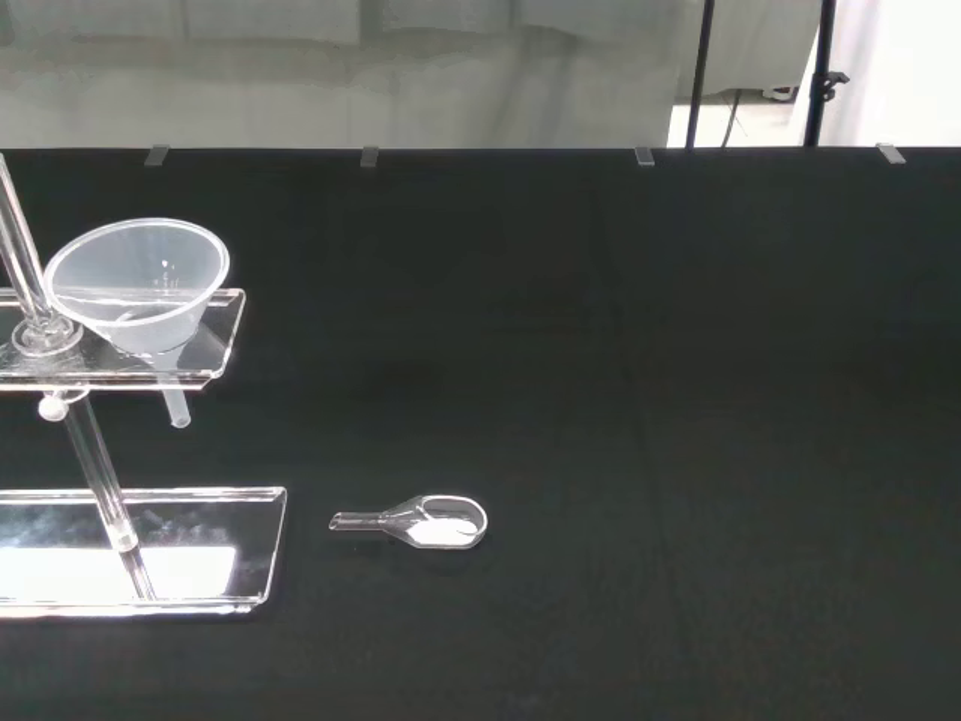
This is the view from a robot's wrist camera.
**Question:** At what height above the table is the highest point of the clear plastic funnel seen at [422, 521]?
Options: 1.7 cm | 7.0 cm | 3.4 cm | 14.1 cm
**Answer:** 1.7 cm

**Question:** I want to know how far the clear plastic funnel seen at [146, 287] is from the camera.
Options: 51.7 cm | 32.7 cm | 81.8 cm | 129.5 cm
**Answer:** 51.7 cm

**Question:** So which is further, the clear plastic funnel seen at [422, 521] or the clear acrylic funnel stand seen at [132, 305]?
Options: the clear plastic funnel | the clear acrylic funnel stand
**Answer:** the clear plastic funnel

